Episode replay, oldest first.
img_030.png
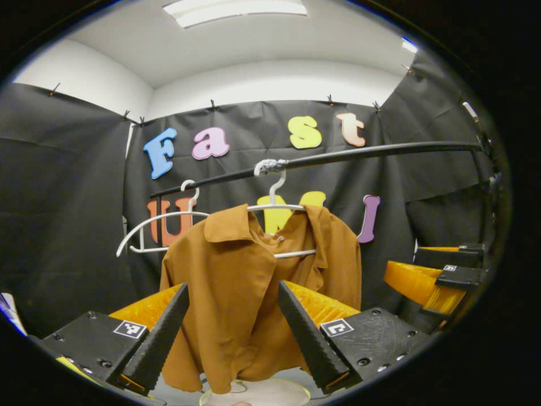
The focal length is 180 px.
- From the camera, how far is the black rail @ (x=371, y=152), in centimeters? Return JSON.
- {"value_cm": 22.8}
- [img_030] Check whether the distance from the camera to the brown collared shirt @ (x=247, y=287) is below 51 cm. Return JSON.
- {"value": true}
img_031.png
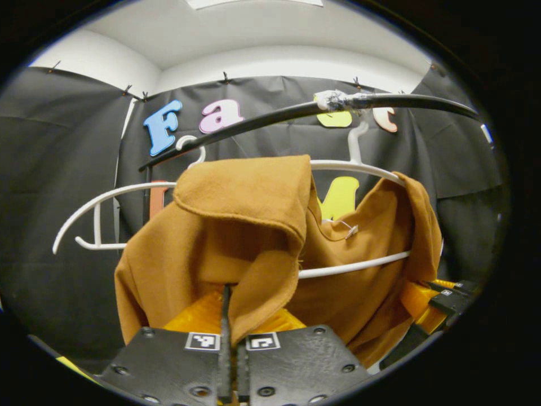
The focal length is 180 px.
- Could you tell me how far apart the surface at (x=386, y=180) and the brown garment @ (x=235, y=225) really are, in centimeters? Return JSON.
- {"value_cm": 15.7}
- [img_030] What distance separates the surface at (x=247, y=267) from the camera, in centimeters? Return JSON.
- {"value_cm": 25.9}
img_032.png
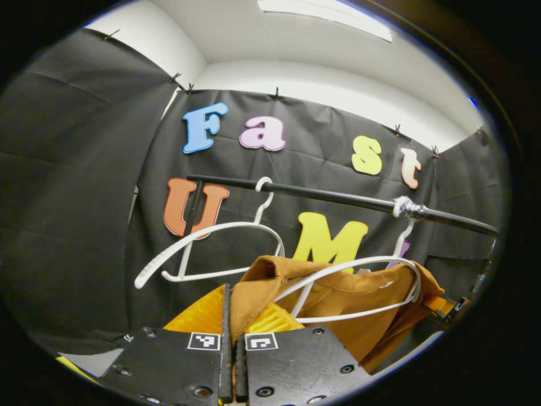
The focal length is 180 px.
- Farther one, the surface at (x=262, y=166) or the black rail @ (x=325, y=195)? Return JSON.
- {"value": "surface at (x=262, y=166)"}
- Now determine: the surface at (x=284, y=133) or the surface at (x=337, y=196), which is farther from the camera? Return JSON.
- {"value": "surface at (x=284, y=133)"}
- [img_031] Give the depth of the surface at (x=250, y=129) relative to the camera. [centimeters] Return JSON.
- {"value_cm": 19.7}
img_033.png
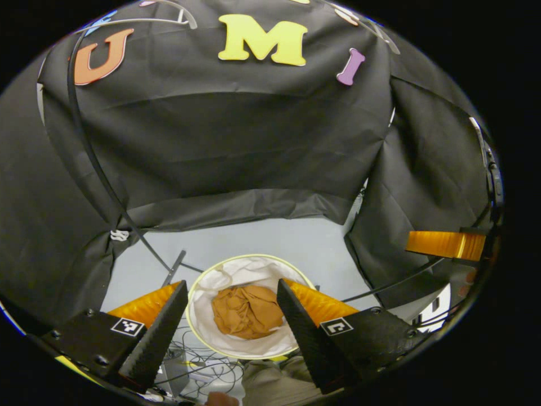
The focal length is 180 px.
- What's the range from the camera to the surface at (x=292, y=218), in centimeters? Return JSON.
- {"value_cm": 133.3}
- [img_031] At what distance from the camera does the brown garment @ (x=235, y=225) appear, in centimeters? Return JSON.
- {"value_cm": 9.9}
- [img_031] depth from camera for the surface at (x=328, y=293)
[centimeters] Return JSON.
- {"value_cm": 15.1}
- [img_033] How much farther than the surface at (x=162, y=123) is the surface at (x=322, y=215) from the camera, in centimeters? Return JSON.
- {"value_cm": 86.4}
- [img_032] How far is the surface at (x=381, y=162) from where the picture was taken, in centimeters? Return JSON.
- {"value_cm": 77.9}
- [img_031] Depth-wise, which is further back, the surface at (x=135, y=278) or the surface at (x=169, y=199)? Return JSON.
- {"value": "surface at (x=169, y=199)"}
